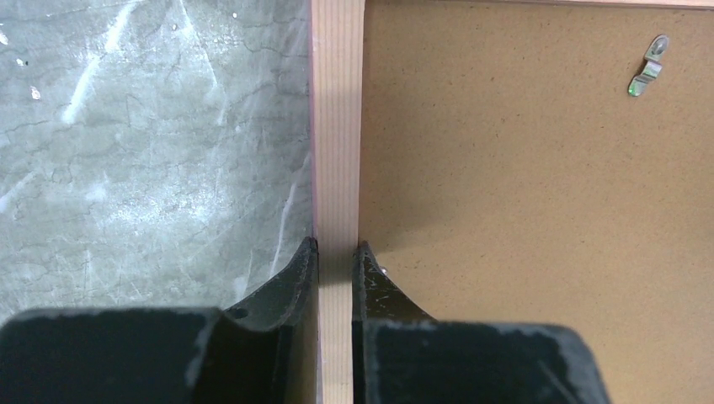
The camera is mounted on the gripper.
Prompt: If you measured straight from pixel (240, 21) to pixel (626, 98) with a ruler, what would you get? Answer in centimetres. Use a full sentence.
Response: The segment joining pixel (240, 21) and pixel (626, 98) has a length of 15.1 centimetres.

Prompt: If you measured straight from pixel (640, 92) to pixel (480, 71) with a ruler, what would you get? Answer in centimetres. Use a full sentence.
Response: The segment joining pixel (640, 92) and pixel (480, 71) has a length of 7.1 centimetres.

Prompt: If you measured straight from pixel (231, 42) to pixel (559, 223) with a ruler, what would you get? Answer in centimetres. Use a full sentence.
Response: The segment joining pixel (231, 42) and pixel (559, 223) has a length of 15.9 centimetres.

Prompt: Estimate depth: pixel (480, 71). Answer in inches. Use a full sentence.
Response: Seen from the camera, pixel (480, 71) lies at a depth of 5.2 inches.

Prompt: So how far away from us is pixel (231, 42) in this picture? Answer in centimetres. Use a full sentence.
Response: In camera coordinates, pixel (231, 42) has a depth of 11.8 centimetres.

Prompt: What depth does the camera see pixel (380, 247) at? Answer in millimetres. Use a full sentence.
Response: Seen from the camera, pixel (380, 247) lies at a depth of 162 millimetres.

